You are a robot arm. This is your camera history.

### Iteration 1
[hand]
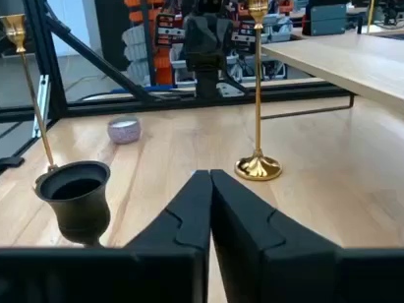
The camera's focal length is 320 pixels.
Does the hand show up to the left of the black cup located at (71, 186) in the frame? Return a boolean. false

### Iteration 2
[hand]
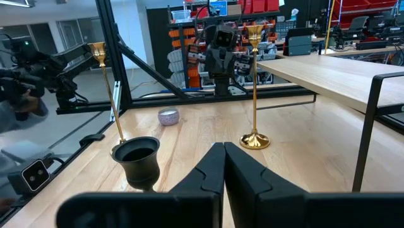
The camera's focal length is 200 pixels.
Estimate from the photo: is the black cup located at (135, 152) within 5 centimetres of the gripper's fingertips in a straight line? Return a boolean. false
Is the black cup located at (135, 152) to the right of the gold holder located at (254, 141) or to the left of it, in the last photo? left
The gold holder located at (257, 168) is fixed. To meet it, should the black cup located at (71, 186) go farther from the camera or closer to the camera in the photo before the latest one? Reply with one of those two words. farther
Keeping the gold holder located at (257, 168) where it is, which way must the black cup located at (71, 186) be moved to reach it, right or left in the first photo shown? right
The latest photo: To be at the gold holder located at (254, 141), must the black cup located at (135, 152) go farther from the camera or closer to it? farther
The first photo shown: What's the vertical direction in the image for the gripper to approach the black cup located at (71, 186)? down
